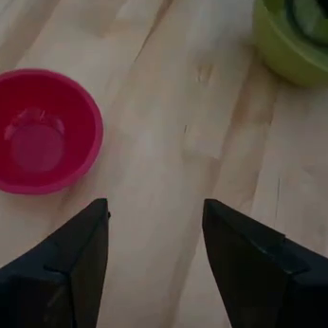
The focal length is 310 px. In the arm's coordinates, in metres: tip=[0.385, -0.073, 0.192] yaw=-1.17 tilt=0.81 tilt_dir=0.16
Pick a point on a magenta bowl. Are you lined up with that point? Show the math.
Magenta bowl: at (31, 131)
Going straight down, the gripper lands at: (94, 269)
Gap right in the picture ≈ -0.071 m
Gap up in the picture ≈ 0.124 m
Picture right, in the arm's axes = (cos(yaw), sin(yaw)) = (cos(-1.17), sin(-1.17)) = (0.390, -0.921)
Picture up, in the arm's axes = (-sin(yaw), cos(yaw)) = (0.921, 0.390)
Move = gap right · picture right + gap up · picture up = -0.071 · (0.390, -0.921) + 0.124 · (0.921, 0.390) = (0.087, 0.114) m
New position = tip + move = (0.385, -0.073) + (0.087, 0.114) = (0.472, 0.041) m
Length of the move = √(0.087² + 0.114²) = 0.143 m
Lined up (within 0.02 m)? 0.143 ≥ 0.02, so no
